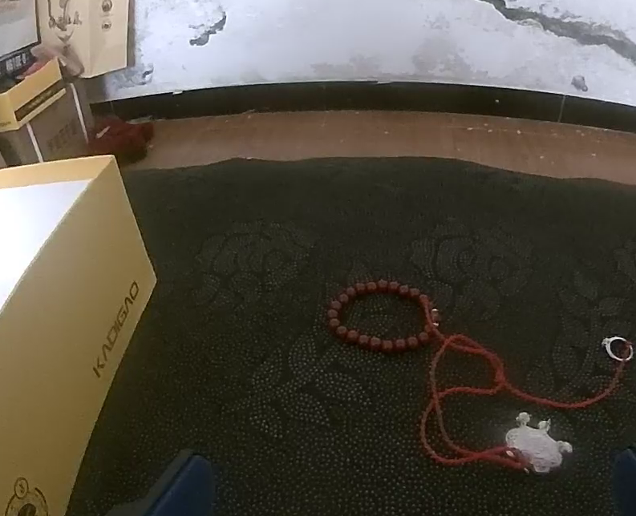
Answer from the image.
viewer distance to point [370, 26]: 141 centimetres
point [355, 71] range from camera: 151 centimetres
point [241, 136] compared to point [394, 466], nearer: point [394, 466]
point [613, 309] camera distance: 30 centimetres
